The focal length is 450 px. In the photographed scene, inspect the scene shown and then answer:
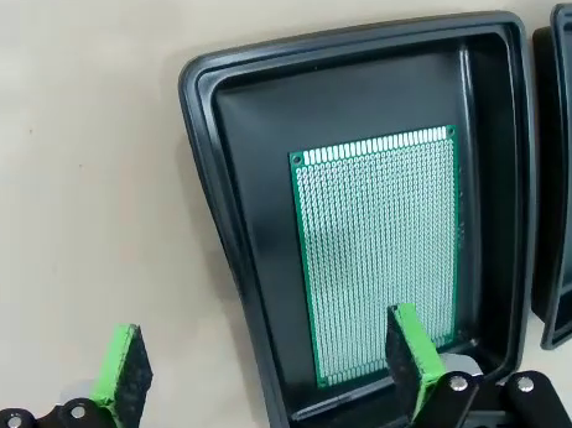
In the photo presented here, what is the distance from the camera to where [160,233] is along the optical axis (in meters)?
0.163

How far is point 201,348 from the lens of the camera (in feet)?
0.600

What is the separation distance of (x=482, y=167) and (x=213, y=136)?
0.127 meters

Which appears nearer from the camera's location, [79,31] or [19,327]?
[79,31]

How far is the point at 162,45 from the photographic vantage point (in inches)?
5.63

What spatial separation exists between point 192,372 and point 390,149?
0.420 feet

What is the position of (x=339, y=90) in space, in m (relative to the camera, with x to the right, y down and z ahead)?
(0.020, -0.046, 0.163)

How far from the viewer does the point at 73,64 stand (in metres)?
0.136

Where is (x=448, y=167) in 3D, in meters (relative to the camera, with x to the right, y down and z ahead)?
(0.073, -0.020, 0.190)

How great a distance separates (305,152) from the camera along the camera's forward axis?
0.168m

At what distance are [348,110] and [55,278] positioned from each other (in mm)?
131

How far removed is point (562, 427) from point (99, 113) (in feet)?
0.535

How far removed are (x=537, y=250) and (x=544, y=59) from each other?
0.099 m

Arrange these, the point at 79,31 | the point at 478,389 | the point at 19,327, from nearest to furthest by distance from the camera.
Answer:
the point at 478,389 → the point at 79,31 → the point at 19,327

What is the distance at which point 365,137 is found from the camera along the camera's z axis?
174mm

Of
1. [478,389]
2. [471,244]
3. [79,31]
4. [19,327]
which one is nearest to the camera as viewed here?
[478,389]

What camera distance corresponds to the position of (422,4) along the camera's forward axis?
16.5cm

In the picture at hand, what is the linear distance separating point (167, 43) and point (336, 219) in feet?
0.309

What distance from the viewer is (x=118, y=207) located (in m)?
0.156

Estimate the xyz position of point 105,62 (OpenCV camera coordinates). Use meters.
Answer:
(-0.062, -0.052, 0.139)

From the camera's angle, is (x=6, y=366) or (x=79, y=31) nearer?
(x=79, y=31)

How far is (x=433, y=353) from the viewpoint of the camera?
0.109m
